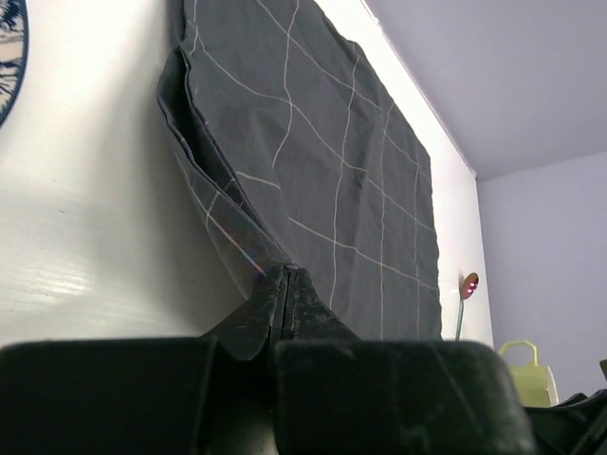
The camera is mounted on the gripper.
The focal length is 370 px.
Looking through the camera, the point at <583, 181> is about 81.7 centimeters away.
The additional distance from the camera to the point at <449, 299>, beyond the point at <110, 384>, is 55.1 centimeters.
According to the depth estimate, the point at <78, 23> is 19.4 centimeters from the camera.
